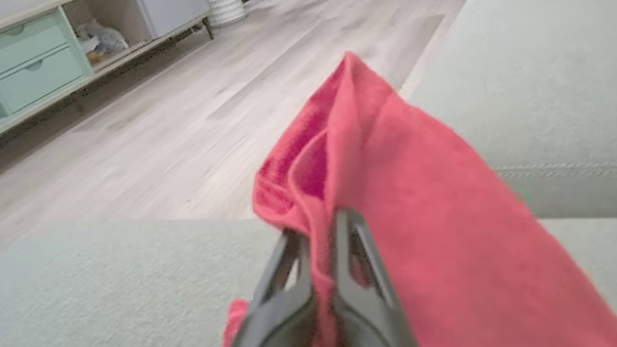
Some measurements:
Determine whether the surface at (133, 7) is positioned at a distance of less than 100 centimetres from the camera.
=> no
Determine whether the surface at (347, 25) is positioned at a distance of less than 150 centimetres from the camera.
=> no
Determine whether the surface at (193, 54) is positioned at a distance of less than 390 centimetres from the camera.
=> yes
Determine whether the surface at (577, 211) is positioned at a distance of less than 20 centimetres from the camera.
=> no
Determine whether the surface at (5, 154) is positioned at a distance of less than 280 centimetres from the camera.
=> yes
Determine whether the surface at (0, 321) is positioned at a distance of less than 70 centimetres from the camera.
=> yes
